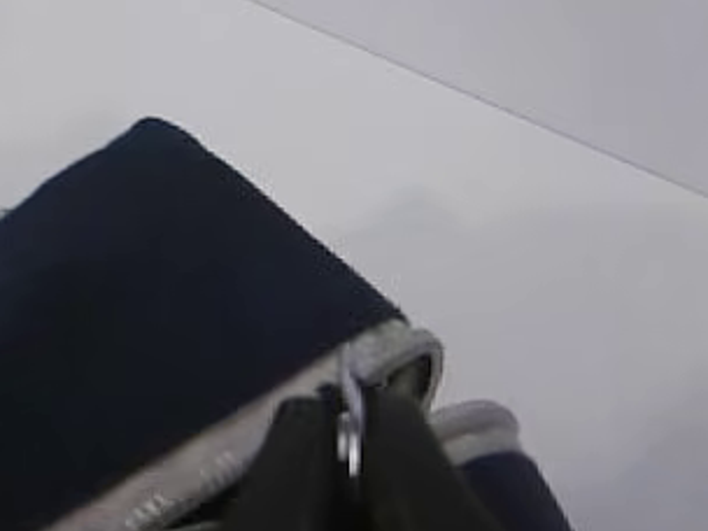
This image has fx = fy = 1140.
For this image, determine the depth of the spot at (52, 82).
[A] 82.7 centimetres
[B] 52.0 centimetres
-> B
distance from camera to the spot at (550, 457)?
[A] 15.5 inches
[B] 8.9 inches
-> A
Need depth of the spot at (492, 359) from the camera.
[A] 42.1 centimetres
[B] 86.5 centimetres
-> A
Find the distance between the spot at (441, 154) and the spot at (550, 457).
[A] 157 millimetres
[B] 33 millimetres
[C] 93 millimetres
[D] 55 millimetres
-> A
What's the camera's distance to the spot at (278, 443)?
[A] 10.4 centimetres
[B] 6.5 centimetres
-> A
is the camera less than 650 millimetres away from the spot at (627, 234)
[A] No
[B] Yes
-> B
